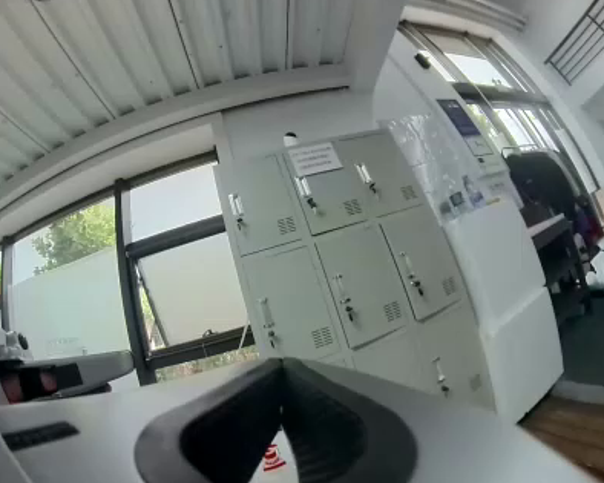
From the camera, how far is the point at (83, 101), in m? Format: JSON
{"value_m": 1.14}
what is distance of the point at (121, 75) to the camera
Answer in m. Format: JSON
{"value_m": 1.14}
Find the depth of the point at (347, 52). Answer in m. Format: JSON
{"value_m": 1.62}
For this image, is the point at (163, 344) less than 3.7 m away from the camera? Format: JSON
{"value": true}
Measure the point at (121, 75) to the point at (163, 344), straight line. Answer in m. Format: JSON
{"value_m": 2.03}
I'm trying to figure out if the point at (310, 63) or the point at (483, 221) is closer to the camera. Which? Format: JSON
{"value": "point at (483, 221)"}
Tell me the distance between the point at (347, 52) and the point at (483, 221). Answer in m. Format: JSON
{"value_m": 1.68}
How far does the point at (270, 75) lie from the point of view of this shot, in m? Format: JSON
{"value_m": 1.62}
